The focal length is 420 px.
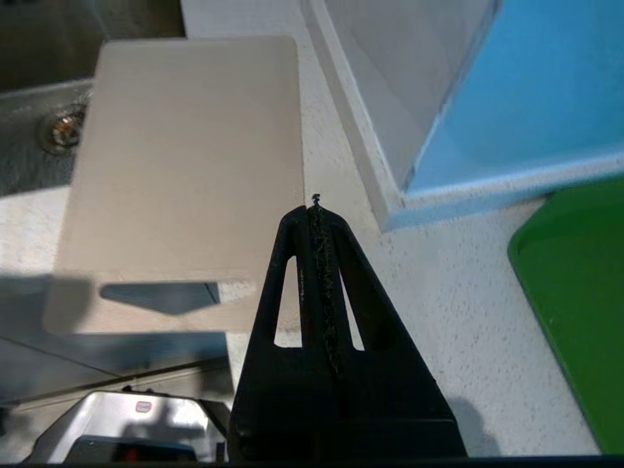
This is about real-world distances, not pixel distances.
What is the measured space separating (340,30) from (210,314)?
336 mm

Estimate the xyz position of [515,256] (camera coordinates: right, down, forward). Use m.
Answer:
(0.188, 0.021, 0.409)

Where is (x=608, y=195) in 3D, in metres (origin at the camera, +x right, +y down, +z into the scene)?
(0.281, -0.037, 0.425)

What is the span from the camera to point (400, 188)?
0.389 metres

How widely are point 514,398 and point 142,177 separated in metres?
0.409

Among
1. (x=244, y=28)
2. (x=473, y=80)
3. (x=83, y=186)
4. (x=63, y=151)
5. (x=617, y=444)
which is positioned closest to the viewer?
(x=473, y=80)

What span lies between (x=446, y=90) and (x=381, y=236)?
0.554ft

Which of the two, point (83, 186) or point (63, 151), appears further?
point (63, 151)

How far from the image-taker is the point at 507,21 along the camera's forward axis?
0.772 ft

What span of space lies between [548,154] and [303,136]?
0.237 m

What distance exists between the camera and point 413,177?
0.372 metres

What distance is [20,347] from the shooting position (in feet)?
2.014

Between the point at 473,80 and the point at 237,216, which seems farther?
the point at 237,216

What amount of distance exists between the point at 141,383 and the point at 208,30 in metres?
1.002

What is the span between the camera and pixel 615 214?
0.430 meters

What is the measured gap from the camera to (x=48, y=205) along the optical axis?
429 mm

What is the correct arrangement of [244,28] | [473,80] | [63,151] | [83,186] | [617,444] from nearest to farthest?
[473,80] → [617,444] → [83,186] → [244,28] → [63,151]

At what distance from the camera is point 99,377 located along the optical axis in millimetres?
1016

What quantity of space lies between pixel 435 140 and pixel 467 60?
77mm

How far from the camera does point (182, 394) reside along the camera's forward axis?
3.819ft

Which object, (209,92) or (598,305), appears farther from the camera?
(209,92)

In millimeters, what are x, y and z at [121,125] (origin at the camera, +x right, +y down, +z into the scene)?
(-221, -126, 466)

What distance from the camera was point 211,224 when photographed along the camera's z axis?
41.7 cm
